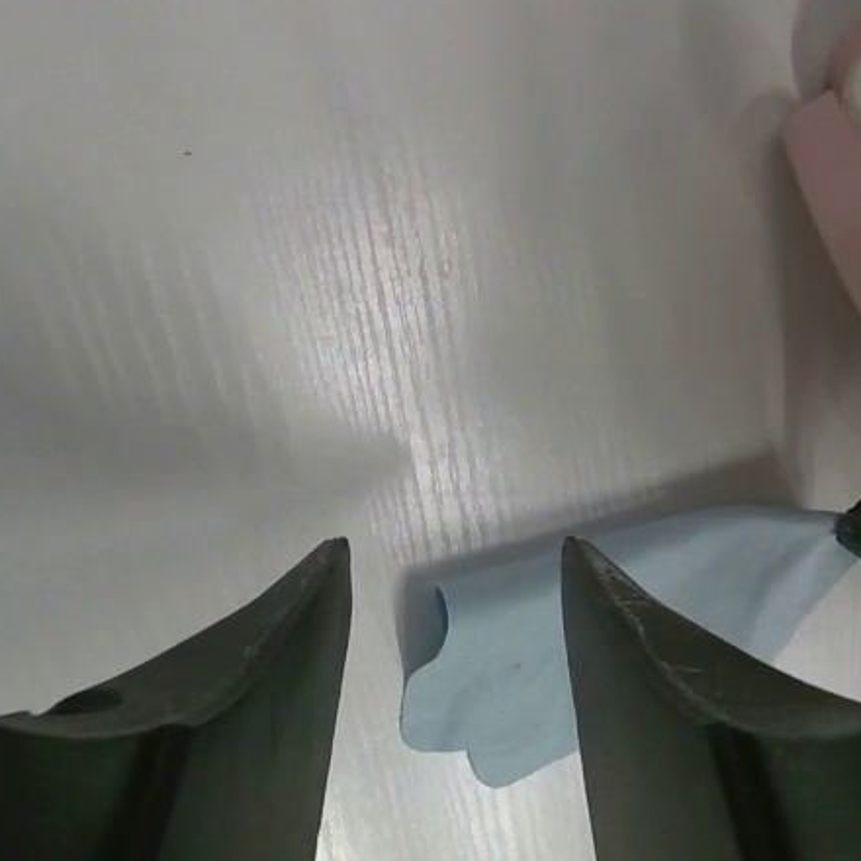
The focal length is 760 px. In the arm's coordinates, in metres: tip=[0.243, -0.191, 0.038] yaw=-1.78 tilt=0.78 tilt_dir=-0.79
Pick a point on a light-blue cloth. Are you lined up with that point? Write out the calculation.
Light-blue cloth: pixel (742, 570)
Going straight down, the gripper lands at: (393, 513)
Gap right in the picture ≈ 0.109 m
Gap up in the picture ≈ -0.035 m
Picture right, in the arm's axes = (cos(yaw), sin(yaw)) = (cos(-1.78), sin(-1.78)) = (-0.208, -0.978)
Picture up, in the arm's axes = (-sin(yaw), cos(yaw)) = (0.978, -0.208)
Move = gap right × picture right + gap up × picture up = 0.109 × (-0.208, -0.978) + (-0.035) × (0.978, -0.208) = (-0.057, -0.099) m
Goal = tip + move = (0.243, -0.191) + (-0.057, -0.099) = (0.186, -0.290) m
Length of the move = √((-0.057)² + (-0.099)²) = 0.114 m
Lined up (within 0.02 m)? 0.114 ≥ 0.02, so no
